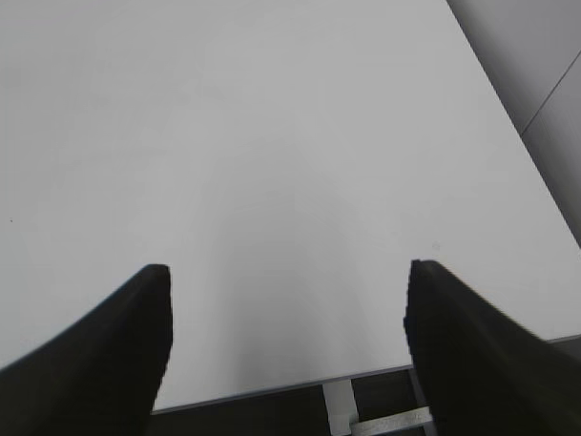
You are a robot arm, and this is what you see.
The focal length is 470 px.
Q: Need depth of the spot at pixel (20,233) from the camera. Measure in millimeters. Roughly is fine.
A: 356 millimetres
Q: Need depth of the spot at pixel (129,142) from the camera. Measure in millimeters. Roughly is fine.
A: 401 millimetres
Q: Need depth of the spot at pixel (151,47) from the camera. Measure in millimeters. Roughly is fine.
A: 458 millimetres
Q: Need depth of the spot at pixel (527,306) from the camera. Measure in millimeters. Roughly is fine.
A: 343 millimetres
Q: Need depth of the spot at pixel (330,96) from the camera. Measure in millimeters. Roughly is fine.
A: 438 millimetres
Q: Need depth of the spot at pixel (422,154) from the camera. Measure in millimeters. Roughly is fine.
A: 409 millimetres
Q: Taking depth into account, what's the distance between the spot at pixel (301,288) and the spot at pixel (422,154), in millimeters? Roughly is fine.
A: 165 millimetres
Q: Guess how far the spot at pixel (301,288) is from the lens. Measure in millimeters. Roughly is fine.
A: 345 millimetres
